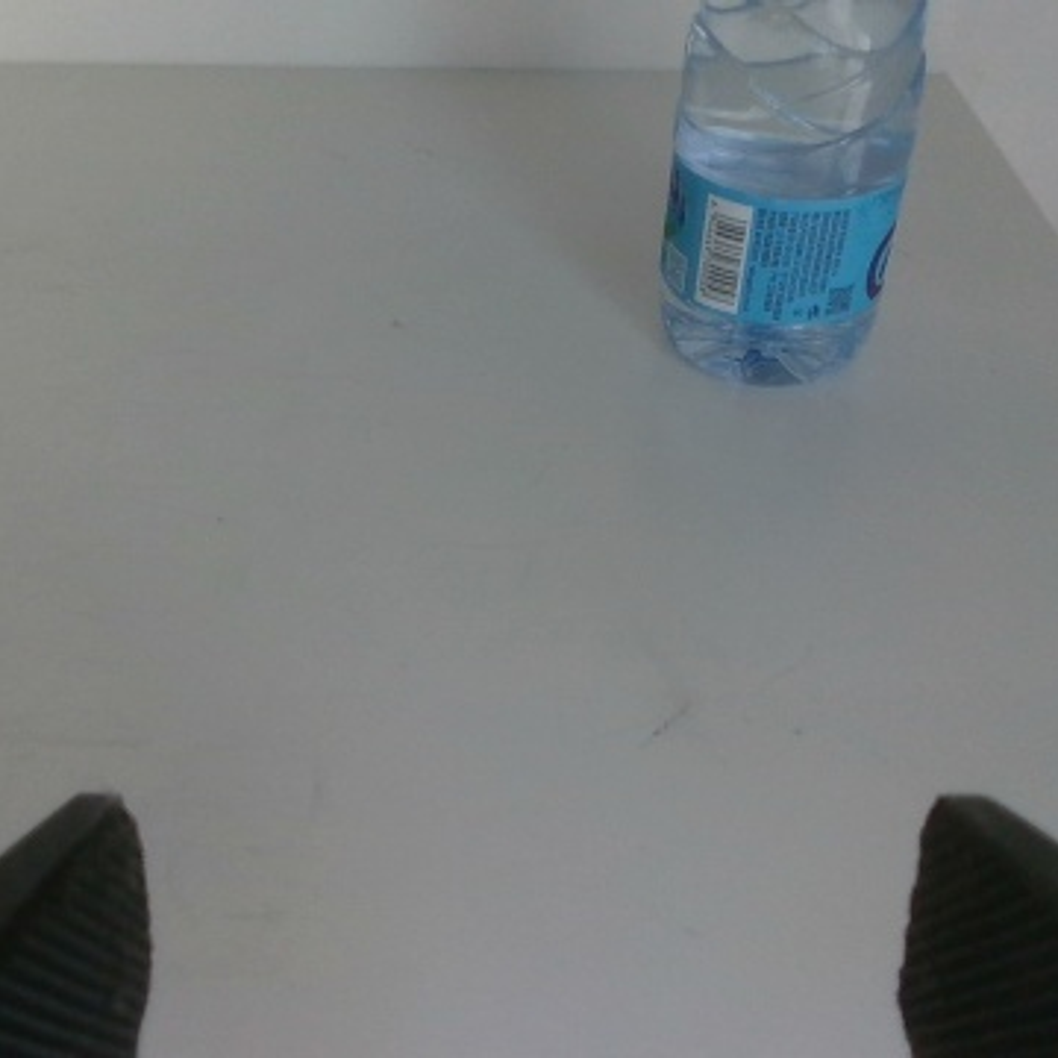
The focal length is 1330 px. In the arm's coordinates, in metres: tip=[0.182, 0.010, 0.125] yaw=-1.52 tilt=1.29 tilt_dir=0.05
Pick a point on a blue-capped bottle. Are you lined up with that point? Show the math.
Blue-capped bottle: pixel (806, 69)
Going straight down, the gripper lands: below the picture
Error right in the picture ≈ 0.080 m
Error up in the picture ≈ 0.265 m
Picture right, in the arm's axes = (cos(yaw), sin(yaw)) = (cos(-1.52), sin(-1.52)) = (0.051, -0.999)
Picture up, in the arm's axes = (-sin(yaw), cos(yaw)) = (0.999, 0.051)
Move = error right × picture right + error up × picture up = 0.080 × (0.051, -0.999) + 0.265 × (0.999, 0.051) = (0.269, -0.066) m
Goal = tip + move = (0.182, 0.010) + (0.269, -0.066) = (0.451, -0.056) m
Distance to move = √(0.269² + (-0.066)²) = 0.277 m
Lined up (within 0.02 m)? 0.277 ≥ 0.02, so no
